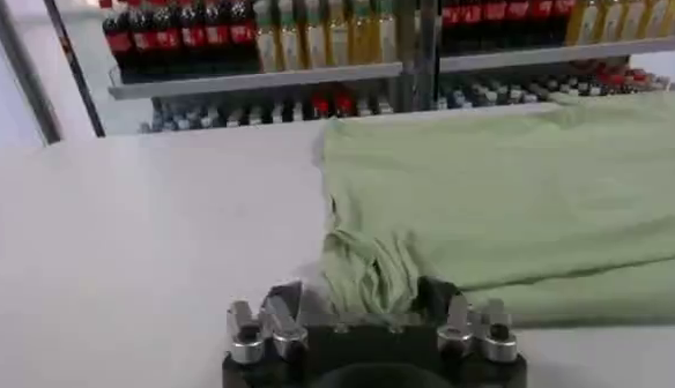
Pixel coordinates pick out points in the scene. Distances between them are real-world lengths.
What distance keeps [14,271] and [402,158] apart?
34.6 centimetres

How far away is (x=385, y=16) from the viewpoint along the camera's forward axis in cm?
113.4

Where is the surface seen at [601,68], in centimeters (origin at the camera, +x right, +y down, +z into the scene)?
(96.3, -45.7, 138.2)

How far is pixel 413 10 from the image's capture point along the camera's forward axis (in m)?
1.061

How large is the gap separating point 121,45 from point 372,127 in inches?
38.91

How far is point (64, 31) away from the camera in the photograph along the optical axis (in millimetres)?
996

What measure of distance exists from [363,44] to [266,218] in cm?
98.1

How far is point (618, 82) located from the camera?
4.188ft

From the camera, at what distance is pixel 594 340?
0.201 m

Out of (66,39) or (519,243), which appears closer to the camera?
(519,243)

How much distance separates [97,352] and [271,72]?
41.97 inches

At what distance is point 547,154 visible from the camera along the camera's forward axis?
0.399m

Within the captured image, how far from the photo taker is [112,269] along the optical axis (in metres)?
0.274

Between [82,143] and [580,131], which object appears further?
[82,143]

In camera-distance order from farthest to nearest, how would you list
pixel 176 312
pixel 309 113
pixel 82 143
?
1. pixel 309 113
2. pixel 82 143
3. pixel 176 312

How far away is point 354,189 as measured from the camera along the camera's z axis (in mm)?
353

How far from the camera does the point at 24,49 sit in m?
1.681

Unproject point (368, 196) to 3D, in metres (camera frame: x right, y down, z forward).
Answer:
(0.028, 0.003, 0.345)

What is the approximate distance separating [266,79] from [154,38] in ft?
1.108

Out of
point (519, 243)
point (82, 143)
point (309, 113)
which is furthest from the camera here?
point (309, 113)

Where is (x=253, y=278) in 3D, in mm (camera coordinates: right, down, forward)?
(-56, 57, 256)

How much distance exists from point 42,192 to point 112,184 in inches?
2.81

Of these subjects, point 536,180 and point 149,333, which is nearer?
point 149,333
